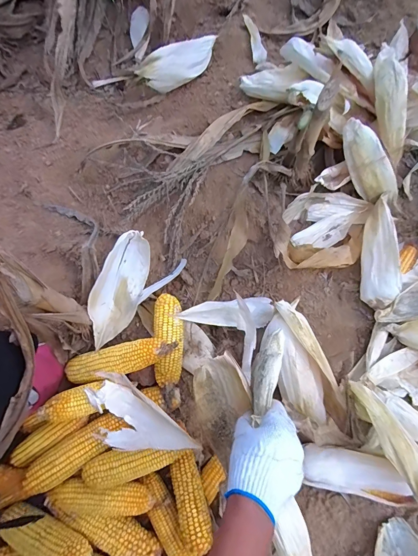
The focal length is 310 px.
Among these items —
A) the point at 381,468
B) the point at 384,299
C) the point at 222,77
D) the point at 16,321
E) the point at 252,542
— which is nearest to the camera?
the point at 252,542

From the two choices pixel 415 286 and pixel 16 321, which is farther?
pixel 415 286

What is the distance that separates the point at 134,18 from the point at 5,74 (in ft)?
1.186

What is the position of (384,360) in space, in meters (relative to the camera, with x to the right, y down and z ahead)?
(0.329, 0.155, 0.581)

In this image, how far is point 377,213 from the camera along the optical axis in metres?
0.626

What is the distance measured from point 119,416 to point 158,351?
0.388 ft

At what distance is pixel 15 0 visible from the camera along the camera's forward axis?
2.745ft

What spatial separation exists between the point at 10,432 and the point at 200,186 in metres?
0.529

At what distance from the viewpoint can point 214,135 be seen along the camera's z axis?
636mm

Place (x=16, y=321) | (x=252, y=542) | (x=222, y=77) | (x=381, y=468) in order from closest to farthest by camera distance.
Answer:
(x=252, y=542)
(x=16, y=321)
(x=381, y=468)
(x=222, y=77)

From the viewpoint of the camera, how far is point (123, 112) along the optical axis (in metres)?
0.727

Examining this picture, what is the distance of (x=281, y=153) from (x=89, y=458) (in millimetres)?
672

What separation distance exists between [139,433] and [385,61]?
82.0cm

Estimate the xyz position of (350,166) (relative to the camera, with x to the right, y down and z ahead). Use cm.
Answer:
(28.5, -22.6, 62.2)

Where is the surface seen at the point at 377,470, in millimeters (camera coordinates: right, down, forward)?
(247, 284, 455)

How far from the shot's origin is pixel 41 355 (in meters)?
0.544

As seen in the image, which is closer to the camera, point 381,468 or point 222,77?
point 381,468

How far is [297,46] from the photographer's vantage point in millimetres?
661

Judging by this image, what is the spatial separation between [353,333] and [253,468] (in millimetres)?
387

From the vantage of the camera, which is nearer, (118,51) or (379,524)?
(379,524)

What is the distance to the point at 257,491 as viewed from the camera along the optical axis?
0.317 m

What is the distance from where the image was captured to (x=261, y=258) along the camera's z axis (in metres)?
0.620

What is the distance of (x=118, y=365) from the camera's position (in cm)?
51.5
